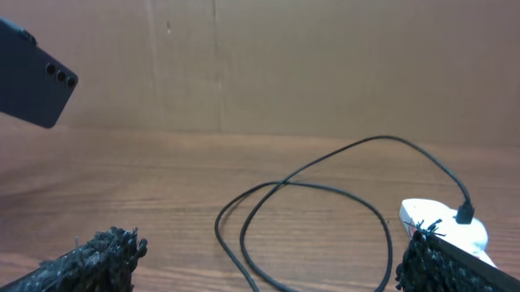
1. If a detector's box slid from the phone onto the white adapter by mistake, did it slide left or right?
Right.
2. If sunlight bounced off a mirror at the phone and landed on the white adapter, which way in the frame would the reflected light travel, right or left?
Right.
